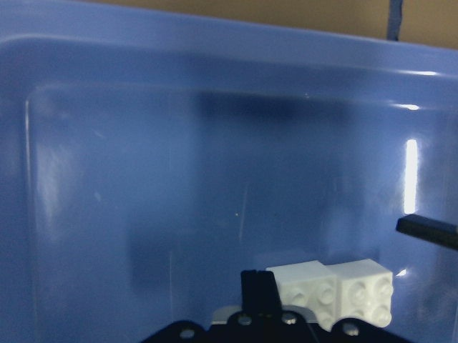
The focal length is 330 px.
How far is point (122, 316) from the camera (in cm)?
16.1
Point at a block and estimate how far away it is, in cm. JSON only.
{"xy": [308, 285], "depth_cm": 16.6}
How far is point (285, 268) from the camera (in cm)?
17.9
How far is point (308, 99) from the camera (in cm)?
17.3
